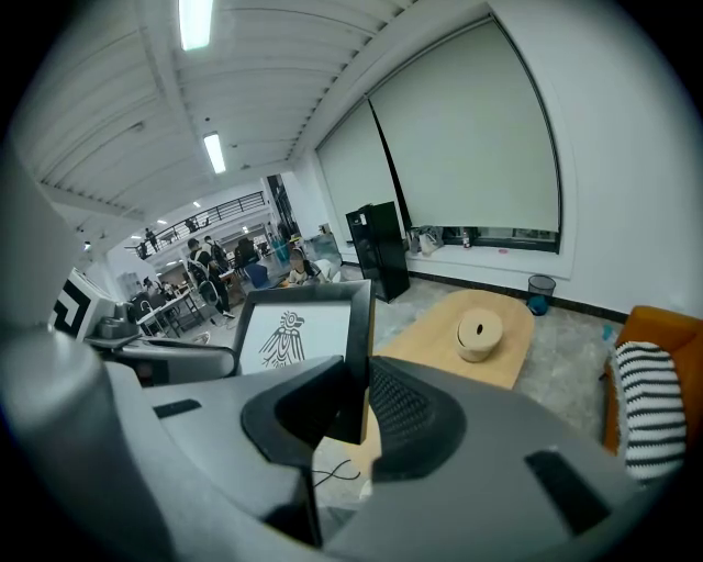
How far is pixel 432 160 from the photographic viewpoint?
146.7 centimetres

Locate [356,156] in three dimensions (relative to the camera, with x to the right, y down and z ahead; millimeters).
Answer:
(1, -1909, 2273)

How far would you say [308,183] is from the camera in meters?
3.43

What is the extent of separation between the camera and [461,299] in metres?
0.83

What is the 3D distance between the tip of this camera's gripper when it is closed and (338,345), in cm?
1.0

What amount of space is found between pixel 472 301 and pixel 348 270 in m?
2.62

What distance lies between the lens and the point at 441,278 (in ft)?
6.02

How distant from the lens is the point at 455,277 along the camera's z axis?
167.5cm

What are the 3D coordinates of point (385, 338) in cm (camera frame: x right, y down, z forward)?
(24.7, 53.1, 136.2)

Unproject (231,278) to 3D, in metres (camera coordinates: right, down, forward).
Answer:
(-2.857, 0.028, 3.251)

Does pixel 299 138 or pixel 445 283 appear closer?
pixel 445 283

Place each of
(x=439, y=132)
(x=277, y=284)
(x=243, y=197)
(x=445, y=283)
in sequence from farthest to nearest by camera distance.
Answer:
1. (x=243, y=197)
2. (x=277, y=284)
3. (x=445, y=283)
4. (x=439, y=132)

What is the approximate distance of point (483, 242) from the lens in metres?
1.50

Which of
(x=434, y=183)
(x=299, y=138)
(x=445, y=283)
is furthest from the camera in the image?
(x=299, y=138)

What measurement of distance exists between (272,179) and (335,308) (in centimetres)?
644.6

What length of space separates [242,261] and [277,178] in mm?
3062

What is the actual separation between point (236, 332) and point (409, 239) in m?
2.10

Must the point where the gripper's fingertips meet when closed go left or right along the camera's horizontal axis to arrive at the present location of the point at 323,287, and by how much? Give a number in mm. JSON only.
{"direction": "left", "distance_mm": 20}

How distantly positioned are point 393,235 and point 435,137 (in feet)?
3.75

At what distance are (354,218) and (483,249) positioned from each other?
140.1cm

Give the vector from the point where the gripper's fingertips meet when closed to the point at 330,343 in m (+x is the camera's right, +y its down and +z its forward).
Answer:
(-0.013, -0.004, 0.011)

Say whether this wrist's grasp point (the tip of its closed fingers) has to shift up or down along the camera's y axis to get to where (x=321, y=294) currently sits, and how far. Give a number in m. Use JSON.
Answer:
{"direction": "up", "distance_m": 0.039}

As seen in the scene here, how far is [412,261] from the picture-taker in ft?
6.82

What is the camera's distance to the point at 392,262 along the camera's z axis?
5.743 ft

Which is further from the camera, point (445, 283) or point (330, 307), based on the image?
point (445, 283)

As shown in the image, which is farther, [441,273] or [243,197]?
[243,197]

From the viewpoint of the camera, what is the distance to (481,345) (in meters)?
0.44
